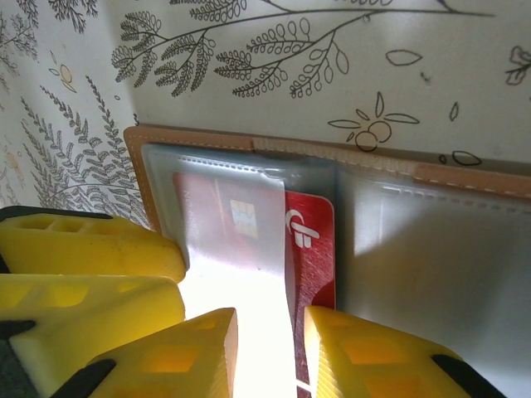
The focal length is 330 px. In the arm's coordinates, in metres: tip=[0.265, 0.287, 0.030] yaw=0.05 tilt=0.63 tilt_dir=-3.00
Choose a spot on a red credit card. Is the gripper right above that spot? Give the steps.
Red credit card: at (311, 249)
Where the gripper would land: (287, 304)
Gap right in the picture ~ 0.007 m
Gap up in the picture ~ 0.024 m
Picture right, in the arm's axes = (cos(yaw), sin(yaw)) = (cos(0.05), sin(0.05)) = (0.999, 0.050)
Picture up, in the arm's axes = (-sin(yaw), cos(yaw)) = (-0.050, 0.999)
Move = gap right * picture right + gap up * picture up = 0.007 * (0.999, 0.050) + 0.024 * (-0.050, 0.999) = (0.006, 0.024) m
Target = tip + move = (0.265, 0.287) + (0.006, 0.024) = (0.271, 0.311) m
Length of the move = sqrt(0.006**2 + 0.024**2) = 0.025 m
Lined up (within 0.02 m)? 0.025 >= 0.02, so no
